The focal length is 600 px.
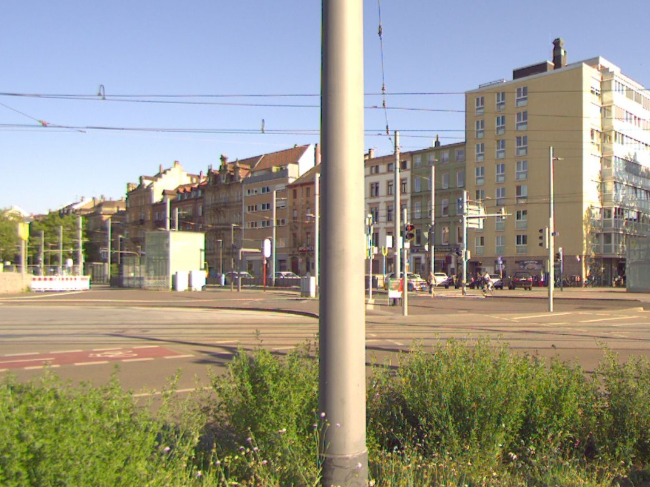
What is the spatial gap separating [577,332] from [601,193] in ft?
180

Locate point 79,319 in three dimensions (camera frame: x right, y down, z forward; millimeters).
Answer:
(-6868, 2123, 18477)

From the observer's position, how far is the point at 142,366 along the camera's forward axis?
32.0ft

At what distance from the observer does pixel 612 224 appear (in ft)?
202

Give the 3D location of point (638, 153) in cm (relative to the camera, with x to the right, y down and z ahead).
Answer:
(3729, -1052, 6667)

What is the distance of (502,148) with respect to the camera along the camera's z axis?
67136 mm

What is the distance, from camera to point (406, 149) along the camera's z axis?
78755 millimetres

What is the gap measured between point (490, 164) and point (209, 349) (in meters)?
61.8

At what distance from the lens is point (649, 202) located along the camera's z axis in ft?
194

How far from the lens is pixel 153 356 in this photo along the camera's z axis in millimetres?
10771

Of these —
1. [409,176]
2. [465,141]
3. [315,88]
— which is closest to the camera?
[315,88]

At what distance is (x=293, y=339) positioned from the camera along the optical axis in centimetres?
458

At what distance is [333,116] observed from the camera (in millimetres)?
3579

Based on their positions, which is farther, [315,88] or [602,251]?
[602,251]

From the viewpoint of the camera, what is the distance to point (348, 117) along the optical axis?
3602 millimetres

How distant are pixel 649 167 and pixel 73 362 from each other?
77.9m

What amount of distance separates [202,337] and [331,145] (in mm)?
10430

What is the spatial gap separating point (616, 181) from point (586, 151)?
18.6ft

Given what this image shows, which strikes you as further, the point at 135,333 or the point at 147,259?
the point at 147,259

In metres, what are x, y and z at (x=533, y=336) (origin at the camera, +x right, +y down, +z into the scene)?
(4.66, 2.00, 12.82)

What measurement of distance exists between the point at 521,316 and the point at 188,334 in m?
10.0

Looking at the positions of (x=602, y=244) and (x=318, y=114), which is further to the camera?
(x=602, y=244)

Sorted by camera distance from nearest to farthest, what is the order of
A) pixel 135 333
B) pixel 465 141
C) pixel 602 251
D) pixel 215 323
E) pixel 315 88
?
1. pixel 315 88
2. pixel 135 333
3. pixel 215 323
4. pixel 602 251
5. pixel 465 141
